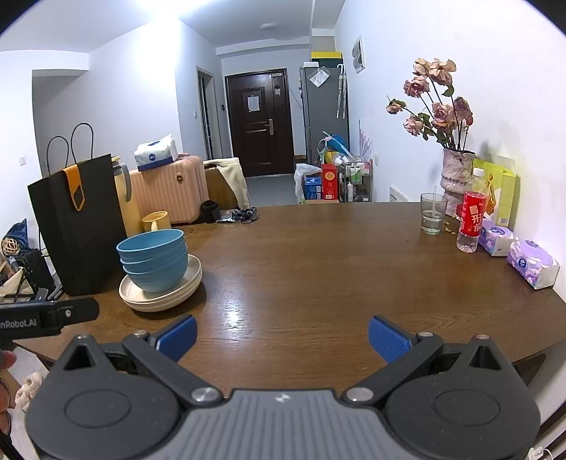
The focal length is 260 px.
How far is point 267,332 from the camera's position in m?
0.440

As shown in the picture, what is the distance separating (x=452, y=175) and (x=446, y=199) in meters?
0.173

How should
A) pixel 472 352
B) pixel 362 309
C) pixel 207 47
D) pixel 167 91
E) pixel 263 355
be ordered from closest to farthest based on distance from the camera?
pixel 472 352, pixel 263 355, pixel 362 309, pixel 167 91, pixel 207 47

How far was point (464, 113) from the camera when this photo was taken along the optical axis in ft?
1.838

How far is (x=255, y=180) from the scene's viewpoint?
16.174ft

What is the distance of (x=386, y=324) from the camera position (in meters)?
0.116

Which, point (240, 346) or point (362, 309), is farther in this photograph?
point (362, 309)

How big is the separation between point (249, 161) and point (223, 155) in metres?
0.688

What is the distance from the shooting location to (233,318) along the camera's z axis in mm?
478

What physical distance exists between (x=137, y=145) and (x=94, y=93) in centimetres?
116.1

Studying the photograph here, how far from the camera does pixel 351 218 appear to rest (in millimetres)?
855

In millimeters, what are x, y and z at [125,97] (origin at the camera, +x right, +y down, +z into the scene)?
(-2030, -2022, 2447)

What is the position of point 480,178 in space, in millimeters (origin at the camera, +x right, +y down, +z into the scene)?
(498, -197, 514)

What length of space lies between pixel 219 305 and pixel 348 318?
0.831ft

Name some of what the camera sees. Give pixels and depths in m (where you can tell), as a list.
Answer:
- bottle [471,216]: 0.555 m
- drinking glass [432,214]

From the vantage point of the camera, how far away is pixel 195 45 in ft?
9.255

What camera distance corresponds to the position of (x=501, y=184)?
1.743 ft

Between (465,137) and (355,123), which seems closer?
(465,137)
